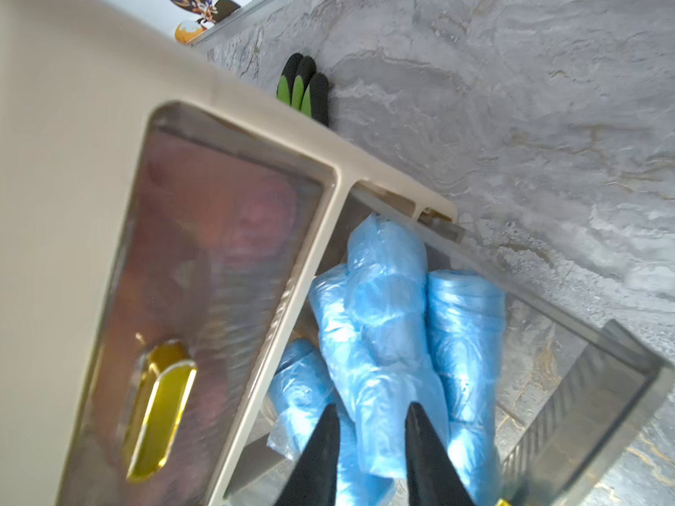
Would you agree or disagree with calling it a mistake to say the gold handle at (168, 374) is left of the gripper from the camera's view?
[A] disagree
[B] agree
[A]
Would the gold handle have to move leftward in the picture to reach its centre?
[A] no
[B] yes
[A]
If the gold handle and the blue roll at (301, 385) were towed in a line straight toward the camera, would the blue roll be in front?
[A] no
[B] yes
[A]
